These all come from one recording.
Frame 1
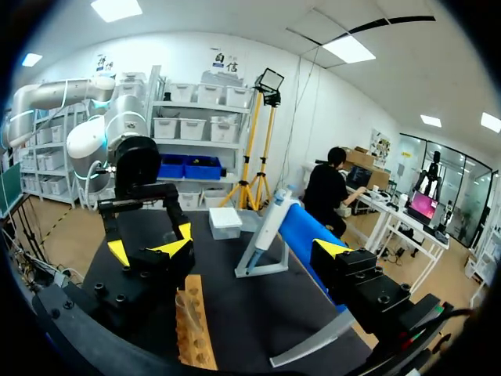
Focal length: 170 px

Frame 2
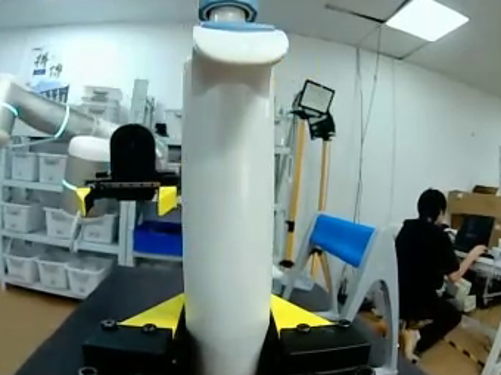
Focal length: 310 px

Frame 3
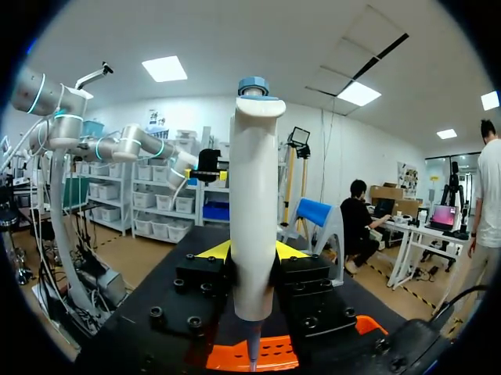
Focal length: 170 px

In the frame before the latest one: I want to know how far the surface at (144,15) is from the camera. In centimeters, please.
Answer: About 253.4 centimeters
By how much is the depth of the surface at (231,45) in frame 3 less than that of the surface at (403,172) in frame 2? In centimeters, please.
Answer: 158.7 centimeters
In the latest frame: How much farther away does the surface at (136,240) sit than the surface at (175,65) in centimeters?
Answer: About 30.1 centimeters
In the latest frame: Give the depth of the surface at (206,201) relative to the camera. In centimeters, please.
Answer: About 261.5 centimeters
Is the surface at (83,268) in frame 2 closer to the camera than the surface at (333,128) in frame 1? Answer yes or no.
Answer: Yes
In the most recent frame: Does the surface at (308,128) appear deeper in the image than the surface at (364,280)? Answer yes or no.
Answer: Yes
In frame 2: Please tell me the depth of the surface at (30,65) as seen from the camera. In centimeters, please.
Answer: About 243.8 centimeters
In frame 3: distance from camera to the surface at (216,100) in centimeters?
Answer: About 270.2 centimeters
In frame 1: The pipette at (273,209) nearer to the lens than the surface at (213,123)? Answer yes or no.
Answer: Yes
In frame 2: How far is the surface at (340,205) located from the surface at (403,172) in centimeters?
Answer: About 82.7 centimeters
